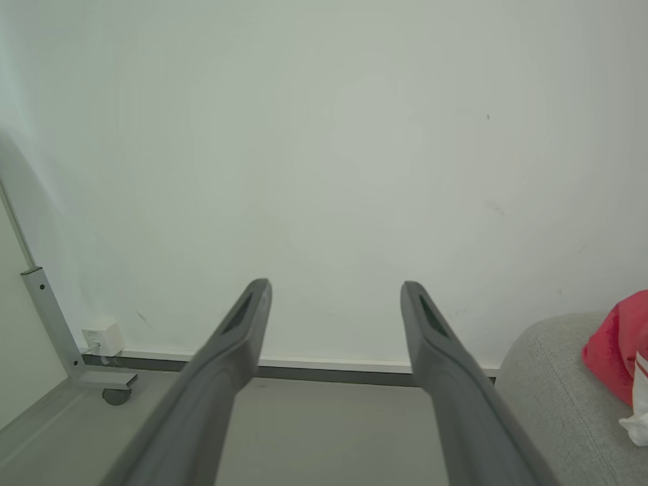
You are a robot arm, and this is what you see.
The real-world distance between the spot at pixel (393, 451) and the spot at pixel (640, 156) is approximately 690 mm.
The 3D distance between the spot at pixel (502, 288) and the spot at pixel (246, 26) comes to 696 mm.
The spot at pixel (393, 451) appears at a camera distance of 616 mm.
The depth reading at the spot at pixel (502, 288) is 645 mm.
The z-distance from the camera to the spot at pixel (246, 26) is 625 mm.
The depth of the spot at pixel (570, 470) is 256 mm.
